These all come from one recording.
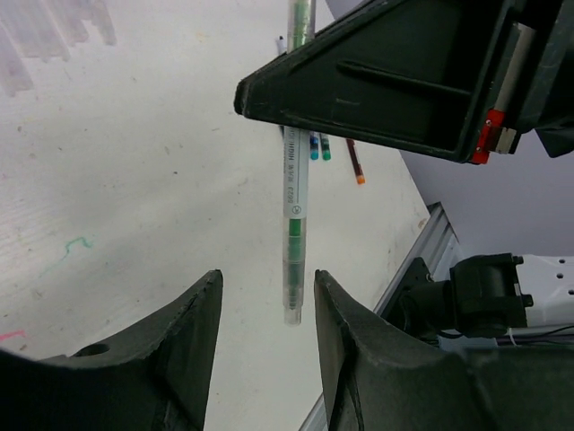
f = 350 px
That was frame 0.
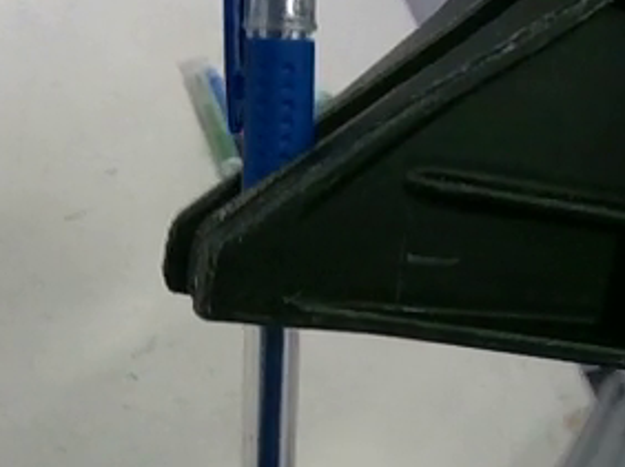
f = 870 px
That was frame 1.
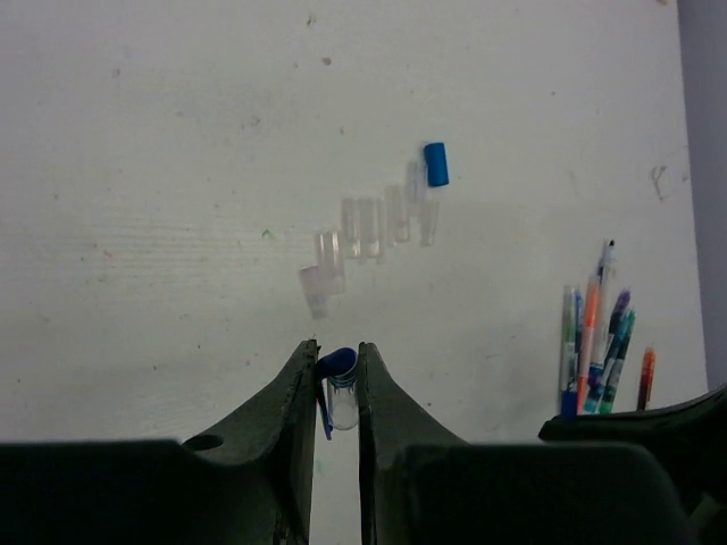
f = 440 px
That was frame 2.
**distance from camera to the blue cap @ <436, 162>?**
32.6 cm.

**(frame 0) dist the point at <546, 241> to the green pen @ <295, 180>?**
67.7 cm.

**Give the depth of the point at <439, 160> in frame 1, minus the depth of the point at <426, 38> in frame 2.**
-20.9 cm.

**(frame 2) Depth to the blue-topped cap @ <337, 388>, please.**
13.3 cm.

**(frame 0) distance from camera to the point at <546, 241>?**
62.6 cm.

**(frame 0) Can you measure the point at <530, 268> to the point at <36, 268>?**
44.9 cm.

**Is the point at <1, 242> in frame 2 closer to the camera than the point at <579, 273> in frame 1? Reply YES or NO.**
NO.

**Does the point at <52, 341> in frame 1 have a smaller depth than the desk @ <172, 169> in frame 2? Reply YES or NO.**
NO.

